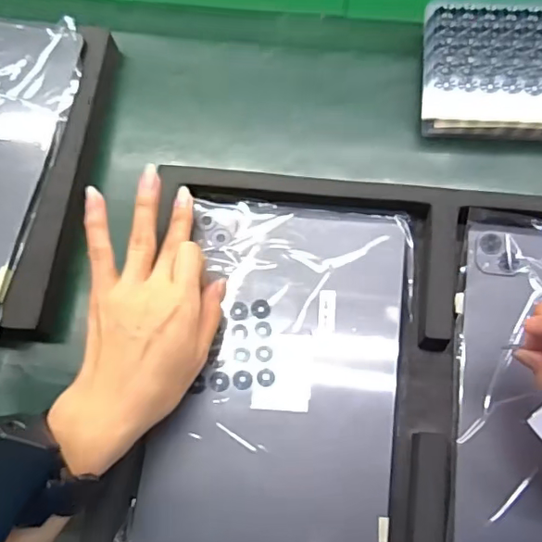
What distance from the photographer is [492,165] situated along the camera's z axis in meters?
0.420

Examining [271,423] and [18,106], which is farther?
[18,106]

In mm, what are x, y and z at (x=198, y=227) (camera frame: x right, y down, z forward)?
(-54, -31, 404)

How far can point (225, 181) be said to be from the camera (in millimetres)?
407

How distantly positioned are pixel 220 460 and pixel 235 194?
197 millimetres

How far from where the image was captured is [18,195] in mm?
412

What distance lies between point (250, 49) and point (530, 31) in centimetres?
23.0

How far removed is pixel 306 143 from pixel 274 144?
2.6 cm

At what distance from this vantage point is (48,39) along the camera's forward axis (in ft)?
1.510

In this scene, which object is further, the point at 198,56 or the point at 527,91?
the point at 198,56

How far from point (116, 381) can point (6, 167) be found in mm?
213

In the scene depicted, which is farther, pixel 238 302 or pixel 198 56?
pixel 198 56

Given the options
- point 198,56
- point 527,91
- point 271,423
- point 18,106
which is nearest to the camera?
point 271,423

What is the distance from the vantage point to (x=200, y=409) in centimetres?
35.6

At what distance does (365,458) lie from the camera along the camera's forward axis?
0.335m

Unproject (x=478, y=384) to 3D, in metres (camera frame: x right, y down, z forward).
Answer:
(0.144, 0.079, 0.345)

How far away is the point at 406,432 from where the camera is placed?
342 mm

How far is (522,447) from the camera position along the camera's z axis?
32.8 cm

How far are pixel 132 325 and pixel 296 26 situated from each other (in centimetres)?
31.5

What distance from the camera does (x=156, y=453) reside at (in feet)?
1.140

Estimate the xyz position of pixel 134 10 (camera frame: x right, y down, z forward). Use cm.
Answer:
(-12.4, -23.7, 51.5)

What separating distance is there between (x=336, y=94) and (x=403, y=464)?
30.7 cm

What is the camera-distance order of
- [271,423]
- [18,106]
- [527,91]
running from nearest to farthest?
1. [271,423]
2. [527,91]
3. [18,106]
